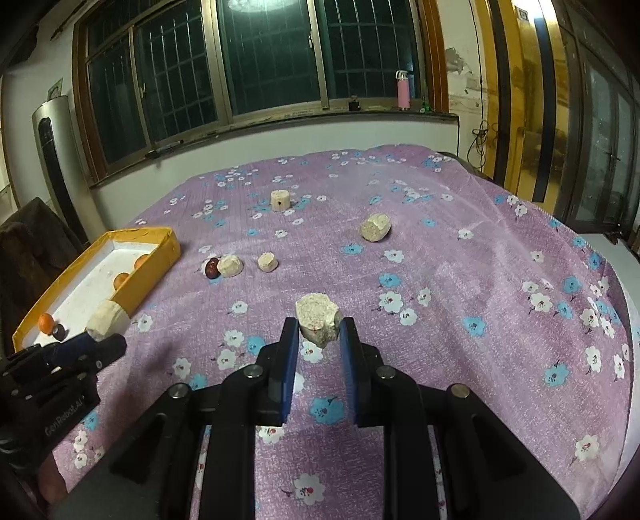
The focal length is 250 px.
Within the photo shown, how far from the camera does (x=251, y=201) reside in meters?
0.459

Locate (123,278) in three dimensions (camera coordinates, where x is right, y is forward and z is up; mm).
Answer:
(-259, 254, -19)

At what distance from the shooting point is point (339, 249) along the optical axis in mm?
288

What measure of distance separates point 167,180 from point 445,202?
1632 mm

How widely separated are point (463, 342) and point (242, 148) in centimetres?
141.7

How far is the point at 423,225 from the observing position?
0.970 ft

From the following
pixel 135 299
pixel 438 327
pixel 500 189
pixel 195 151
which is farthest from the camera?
pixel 195 151

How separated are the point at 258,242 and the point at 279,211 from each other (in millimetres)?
96

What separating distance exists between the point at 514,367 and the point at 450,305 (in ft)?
0.261

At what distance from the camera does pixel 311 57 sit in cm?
102.2

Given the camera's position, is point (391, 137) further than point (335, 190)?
Yes

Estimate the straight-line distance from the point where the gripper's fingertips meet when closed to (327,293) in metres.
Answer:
0.103

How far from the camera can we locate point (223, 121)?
1250mm

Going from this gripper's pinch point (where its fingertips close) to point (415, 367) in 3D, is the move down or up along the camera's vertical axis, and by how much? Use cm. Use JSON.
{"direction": "down", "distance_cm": 3.7}

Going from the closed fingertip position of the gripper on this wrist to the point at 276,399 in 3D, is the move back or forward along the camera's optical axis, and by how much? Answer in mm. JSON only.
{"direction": "back", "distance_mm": 63}

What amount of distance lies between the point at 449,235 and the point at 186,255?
1.195ft

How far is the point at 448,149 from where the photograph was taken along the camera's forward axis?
3.859ft

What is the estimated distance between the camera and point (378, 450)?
0.112 metres

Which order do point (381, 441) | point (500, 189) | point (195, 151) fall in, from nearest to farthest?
point (381, 441), point (500, 189), point (195, 151)

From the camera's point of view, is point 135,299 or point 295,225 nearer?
point 135,299

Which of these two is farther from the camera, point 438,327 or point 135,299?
point 135,299

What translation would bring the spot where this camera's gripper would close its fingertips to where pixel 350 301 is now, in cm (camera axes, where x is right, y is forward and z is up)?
(2.9, 9.2, 0.2)

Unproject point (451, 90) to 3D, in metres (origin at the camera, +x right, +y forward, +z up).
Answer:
(0.744, 0.964, 0.966)

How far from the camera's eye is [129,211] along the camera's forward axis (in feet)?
4.862

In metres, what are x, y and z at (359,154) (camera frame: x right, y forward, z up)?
(0.115, 0.629, 0.304)

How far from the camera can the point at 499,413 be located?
106mm

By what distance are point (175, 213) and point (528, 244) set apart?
25.74 inches
